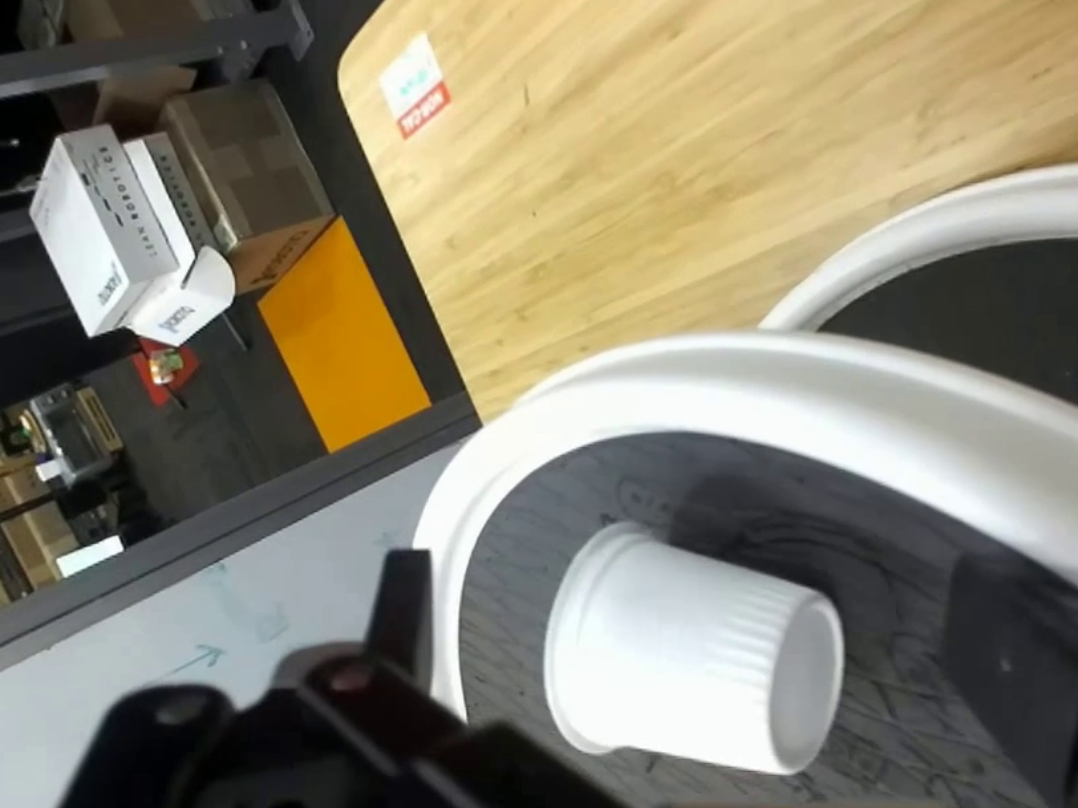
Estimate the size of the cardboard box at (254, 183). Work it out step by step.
Physical size: about 40.6 cm
Edges: (210, 88), (291, 263)
Size in the image = sqrt((291 - 210)^2 + (263 - 88)^2) = 193 px
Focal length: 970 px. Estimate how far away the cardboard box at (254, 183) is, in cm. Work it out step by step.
Distance from the camera = focal length * physical size / size in the image = 970 * 40.6 / 193 = 204.1 cm
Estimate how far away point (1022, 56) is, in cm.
29.3
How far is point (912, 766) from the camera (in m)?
0.193
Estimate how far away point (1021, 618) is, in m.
0.137
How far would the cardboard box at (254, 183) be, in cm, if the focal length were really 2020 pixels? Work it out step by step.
Distance from the camera = focal length * physical size / size in the image = 2020 * 40.6 / 193 = 424.9 cm
